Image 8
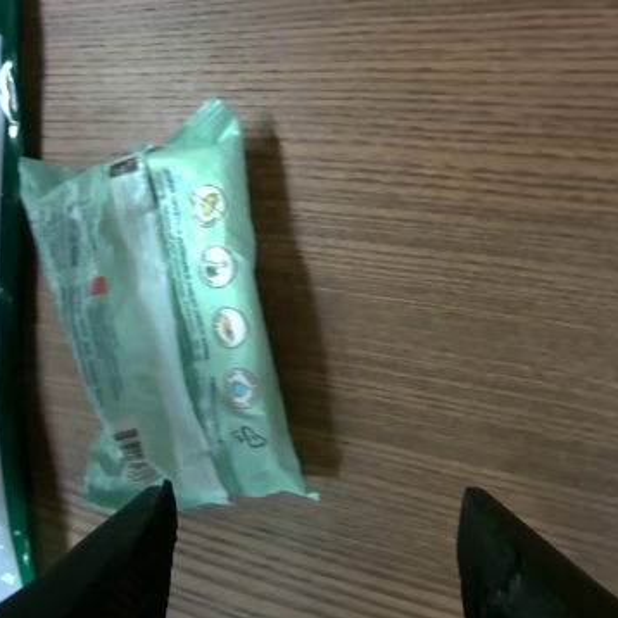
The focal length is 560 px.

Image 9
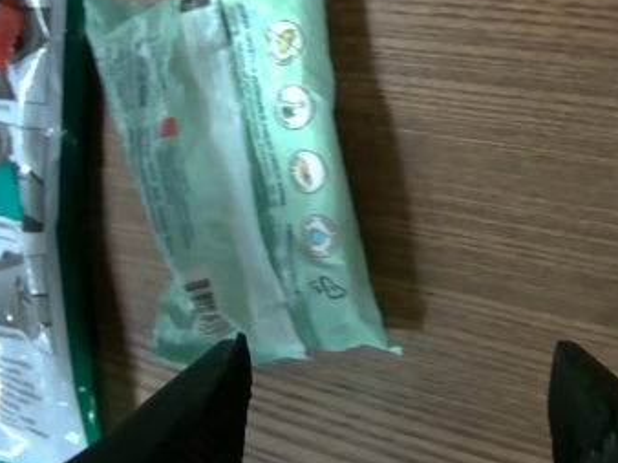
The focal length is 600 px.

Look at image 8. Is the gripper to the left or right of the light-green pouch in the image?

right

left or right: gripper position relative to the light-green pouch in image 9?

right

